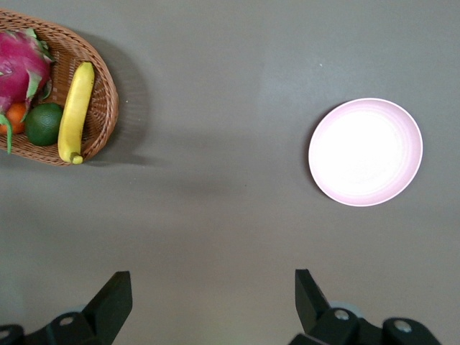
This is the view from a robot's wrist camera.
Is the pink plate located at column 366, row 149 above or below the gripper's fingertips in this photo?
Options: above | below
above
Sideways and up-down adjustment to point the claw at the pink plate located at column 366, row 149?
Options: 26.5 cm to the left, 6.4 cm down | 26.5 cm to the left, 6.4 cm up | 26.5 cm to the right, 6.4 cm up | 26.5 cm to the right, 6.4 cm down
26.5 cm to the right, 6.4 cm up
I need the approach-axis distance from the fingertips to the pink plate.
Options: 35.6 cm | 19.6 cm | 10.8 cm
35.6 cm
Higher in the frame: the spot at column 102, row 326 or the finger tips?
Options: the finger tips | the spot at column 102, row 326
the finger tips
